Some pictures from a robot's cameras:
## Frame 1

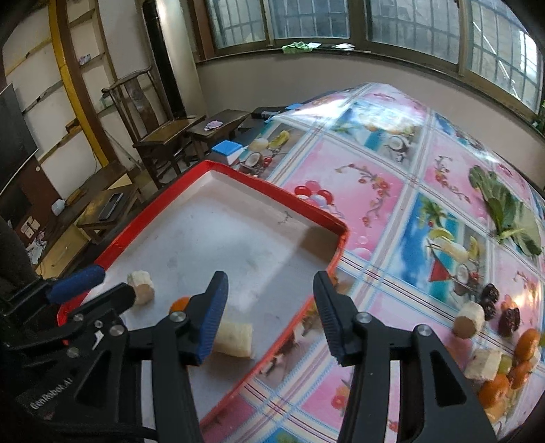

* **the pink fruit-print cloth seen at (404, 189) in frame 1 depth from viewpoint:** 0.227 m
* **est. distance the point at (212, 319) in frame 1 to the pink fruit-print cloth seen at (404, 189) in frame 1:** 0.252 m
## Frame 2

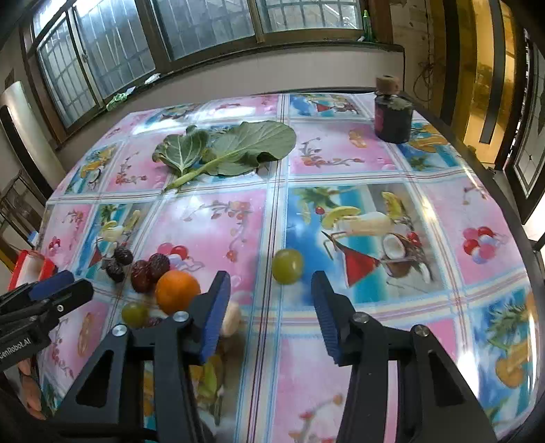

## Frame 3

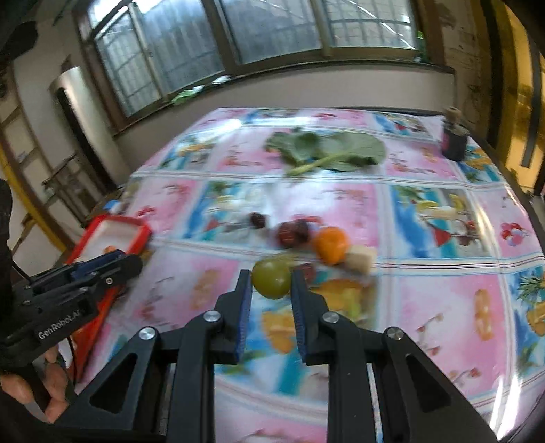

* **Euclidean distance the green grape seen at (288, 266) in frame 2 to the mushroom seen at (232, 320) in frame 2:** 0.051 m
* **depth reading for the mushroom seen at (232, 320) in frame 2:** 0.124 m
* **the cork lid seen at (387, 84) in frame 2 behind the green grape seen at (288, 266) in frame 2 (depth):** 0.062 m
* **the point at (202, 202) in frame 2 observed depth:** 0.227 m
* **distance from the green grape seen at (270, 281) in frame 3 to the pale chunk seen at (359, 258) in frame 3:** 0.103 m
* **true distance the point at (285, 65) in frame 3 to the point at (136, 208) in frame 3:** 1.205 m
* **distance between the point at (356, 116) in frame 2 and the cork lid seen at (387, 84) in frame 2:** 0.102 m
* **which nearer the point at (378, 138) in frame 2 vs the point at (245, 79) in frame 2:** The point at (378, 138) in frame 2
